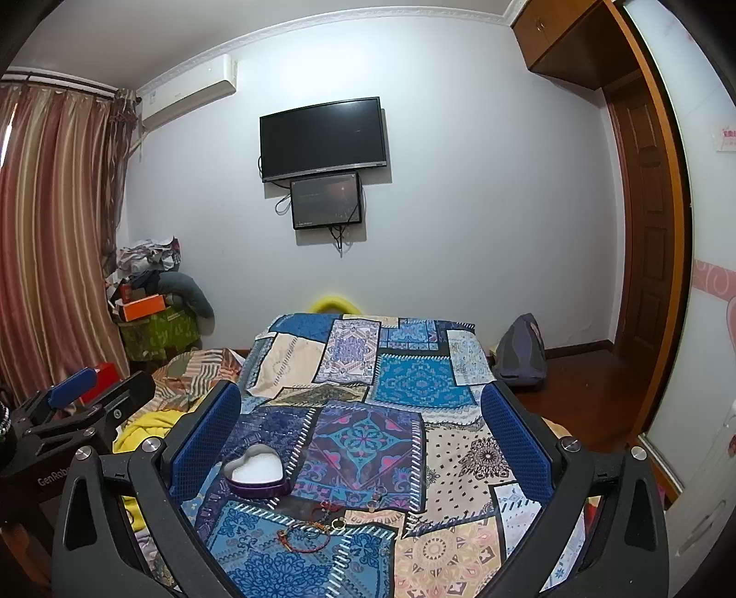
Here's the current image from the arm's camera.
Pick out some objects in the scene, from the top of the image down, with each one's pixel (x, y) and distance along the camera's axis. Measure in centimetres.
- black flat-screen television: [345, 135]; 137.8 cm
- small black monitor: [322, 201]; 148.2 cm
- orange box: [134, 310]; 128.4 cm
- dark gray backpack: [520, 361]; 137.7 cm
- patchwork bedspread: [379, 419]; 50.2 cm
- yellow cloth: [158, 423]; 52.9 cm
- purple heart-shaped box: [259, 473]; 36.2 cm

